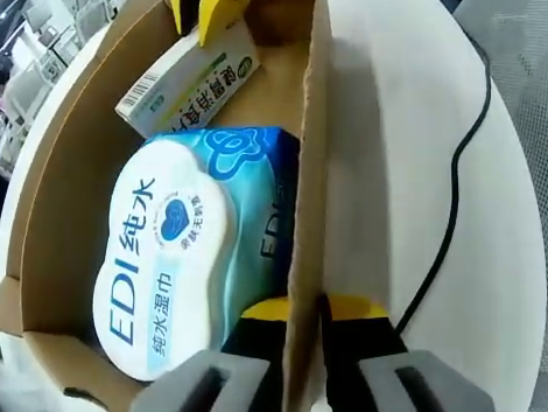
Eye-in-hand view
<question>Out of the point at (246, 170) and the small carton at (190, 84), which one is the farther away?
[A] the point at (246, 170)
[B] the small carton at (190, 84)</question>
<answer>B</answer>
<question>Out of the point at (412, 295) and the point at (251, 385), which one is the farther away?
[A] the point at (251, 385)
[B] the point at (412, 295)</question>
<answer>B</answer>
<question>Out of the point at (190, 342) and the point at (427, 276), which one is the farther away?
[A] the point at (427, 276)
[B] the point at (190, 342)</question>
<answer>A</answer>
